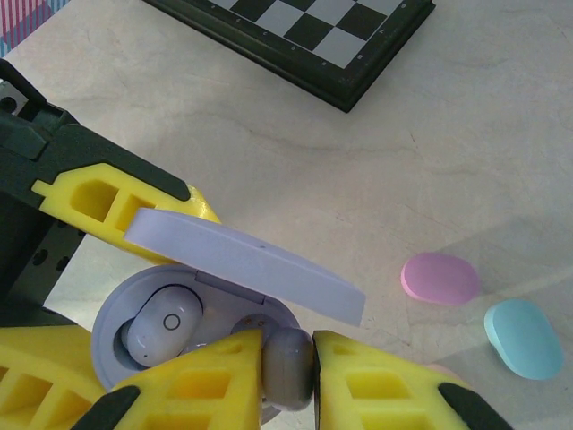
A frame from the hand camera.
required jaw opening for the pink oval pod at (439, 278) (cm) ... 4.2
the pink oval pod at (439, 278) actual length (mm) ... 62
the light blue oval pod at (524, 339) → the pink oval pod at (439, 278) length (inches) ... 2.9
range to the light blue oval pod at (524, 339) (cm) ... 26.5
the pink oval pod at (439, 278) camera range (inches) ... 11.3
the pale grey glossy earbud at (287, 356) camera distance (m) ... 0.085
